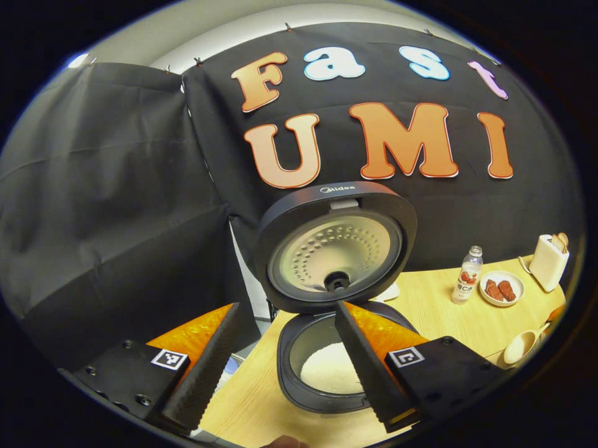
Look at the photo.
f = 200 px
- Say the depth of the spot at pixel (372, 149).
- 61.7 centimeters.
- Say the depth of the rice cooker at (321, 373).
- 29.2 centimeters.
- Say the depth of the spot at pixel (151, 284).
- 51.1 centimeters.
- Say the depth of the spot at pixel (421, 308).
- 45.9 centimeters.
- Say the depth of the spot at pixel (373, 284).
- 31.6 centimeters.
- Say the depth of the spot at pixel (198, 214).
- 80.5 centimeters.
